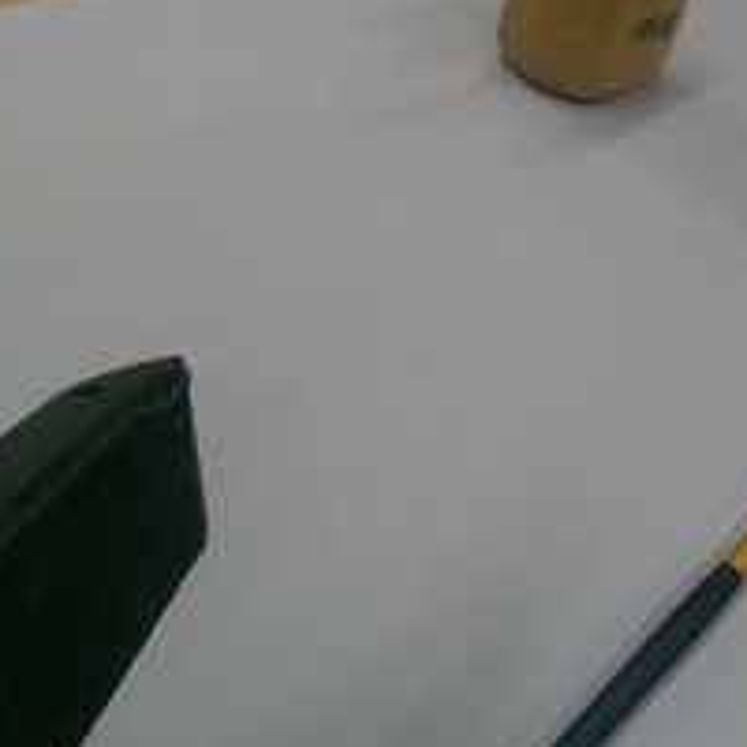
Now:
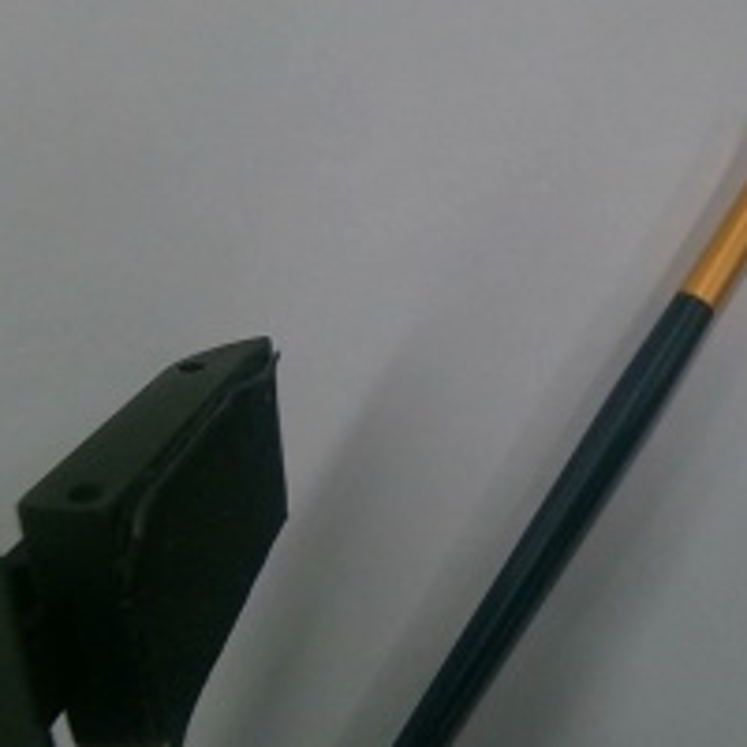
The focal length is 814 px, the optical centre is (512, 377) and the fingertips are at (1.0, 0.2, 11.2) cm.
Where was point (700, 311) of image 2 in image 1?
[733, 578]
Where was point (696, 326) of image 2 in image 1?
[729, 588]
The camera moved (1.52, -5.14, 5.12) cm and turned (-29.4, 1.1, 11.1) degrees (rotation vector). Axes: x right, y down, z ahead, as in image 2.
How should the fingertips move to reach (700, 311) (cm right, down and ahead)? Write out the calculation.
Same point in image 1: (733, 578)
Lens distortion: small
With the camera's turn undone = (733, 578) rotated by (29.4, -1.1, -11.1) degrees = (714, 107)
Disparity in y = 107 - 311 = -204 px
Pixels from centre = 107 - 377 = -270 px
Depth = (focal length * move down - pixels from centre * move ahead) / disparity = (814 * (-5.14) - (-270) * 5.12) / (-204) = (-4183.96 - (-1382.4)) / (-204) = -2801.56 / (-204) = 13.7 cm
Right of the camera = (x - centre x) * depth / focal length = (700 - 512) * 13.7 / 814 = 3.2 cm
Down from the camera = (y - centre y) * depth / focal length = (311 - 377) * 13.7 / 814 = -1.1 cm
Offset = (right, down, depth) - fingertips = (3.2, -1.1, 13.7) - (1.0, 0.2, 11.2) = (2.2, -1.3, 2.5) cm
Between the fingers? no
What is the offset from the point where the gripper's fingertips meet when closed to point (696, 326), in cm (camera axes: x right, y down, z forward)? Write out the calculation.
Same point in image 1: (729, 588)
Lens distortion: small
With the camera's turn undone = (729, 588) rotated by (29.4, -1.1, -11.1) degrees = (710, 118)
Disparity in y = 118 - 326 = -208 px
Pixels from centre = 118 - 377 = -259 px
Depth = (focal length * move down - pixels from centre * move ahead) / disparity = (814 * (-5.14) - (-259) * 5.12) / (-208) = (-4183.96 - (-1326.08)) / (-208) = -2857.88 / (-208) = 13.7 cm
Right of the camera = (x - centre x) * depth / focal length = (696 - 512) * 13.7 / 814 = 3.1 cm
Down from the camera = (y - centre y) * depth / focal length = (326 - 377) * 13.7 / 814 = -0.9 cm
Offset = (right, down, depth) - fingertips = (3.1, -0.9, 13.7) - (1.0, 0.2, 11.2) = (2.1, -1.1, 2.5) cm
Between the fingers? no
